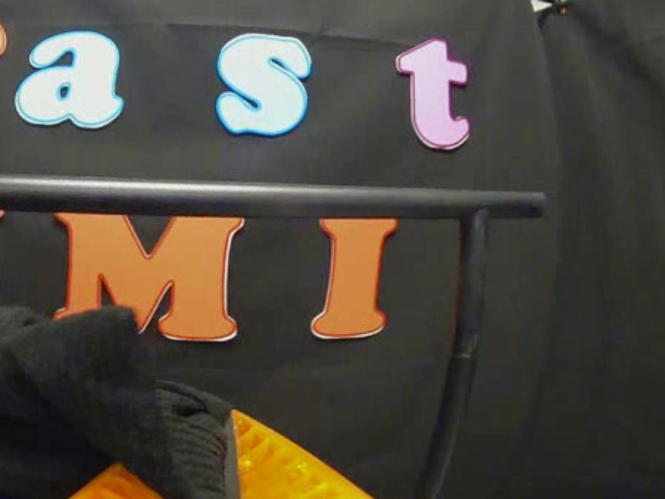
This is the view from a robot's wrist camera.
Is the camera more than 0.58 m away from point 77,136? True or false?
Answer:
true
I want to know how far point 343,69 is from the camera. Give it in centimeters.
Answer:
100
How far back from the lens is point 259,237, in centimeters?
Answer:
98
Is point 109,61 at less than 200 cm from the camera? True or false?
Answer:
true
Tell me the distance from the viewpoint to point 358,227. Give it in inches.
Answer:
41
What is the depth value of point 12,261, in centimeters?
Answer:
83
